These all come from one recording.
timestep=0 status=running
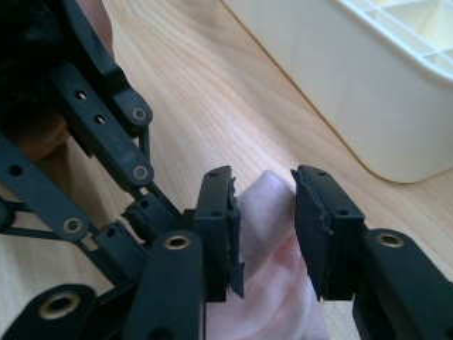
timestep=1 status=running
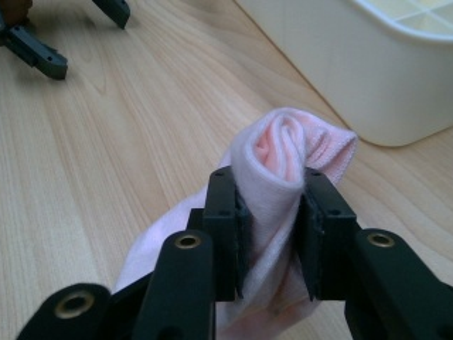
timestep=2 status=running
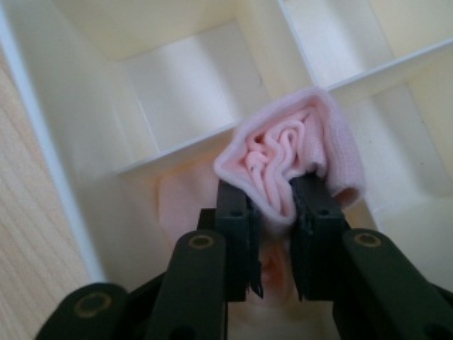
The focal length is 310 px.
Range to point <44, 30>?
around 7.9 cm
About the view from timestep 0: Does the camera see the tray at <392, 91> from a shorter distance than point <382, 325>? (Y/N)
N
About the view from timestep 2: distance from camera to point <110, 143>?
around 9.9 cm
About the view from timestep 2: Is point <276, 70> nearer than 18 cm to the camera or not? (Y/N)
Y
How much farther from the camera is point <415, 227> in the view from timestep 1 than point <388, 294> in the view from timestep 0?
9.7 cm
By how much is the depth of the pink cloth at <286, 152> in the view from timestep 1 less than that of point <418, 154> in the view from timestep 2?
4.8 cm
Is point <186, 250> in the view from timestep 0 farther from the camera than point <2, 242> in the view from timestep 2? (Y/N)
N
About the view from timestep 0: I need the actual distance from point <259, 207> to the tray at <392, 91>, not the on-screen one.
around 9.6 cm
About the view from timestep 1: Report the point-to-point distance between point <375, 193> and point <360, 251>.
around 11.5 cm
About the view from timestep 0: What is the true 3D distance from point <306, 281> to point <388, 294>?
around 9.0 cm
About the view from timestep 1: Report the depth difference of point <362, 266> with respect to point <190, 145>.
around -13.5 cm
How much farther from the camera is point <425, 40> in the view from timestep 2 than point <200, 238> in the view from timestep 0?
5.2 cm
